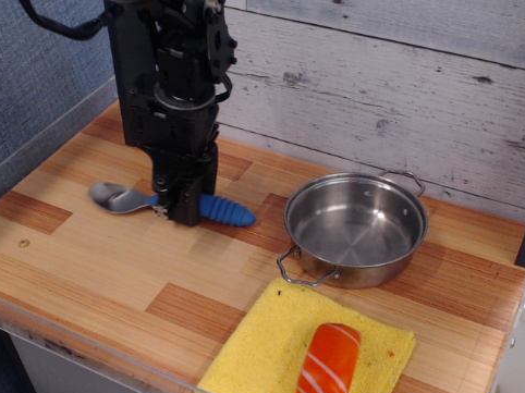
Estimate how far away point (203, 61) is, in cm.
41.5
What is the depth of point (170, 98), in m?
0.430
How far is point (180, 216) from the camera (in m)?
0.504
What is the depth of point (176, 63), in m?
0.414
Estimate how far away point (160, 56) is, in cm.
41.4
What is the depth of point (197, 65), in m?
0.411
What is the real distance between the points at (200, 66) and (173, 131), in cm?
5.3
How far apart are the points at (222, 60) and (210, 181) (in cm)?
11.4
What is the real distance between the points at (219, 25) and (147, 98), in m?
0.071
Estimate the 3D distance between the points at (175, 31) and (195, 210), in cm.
12.9
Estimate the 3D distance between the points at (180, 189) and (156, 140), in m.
0.038
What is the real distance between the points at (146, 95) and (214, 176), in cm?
9.9
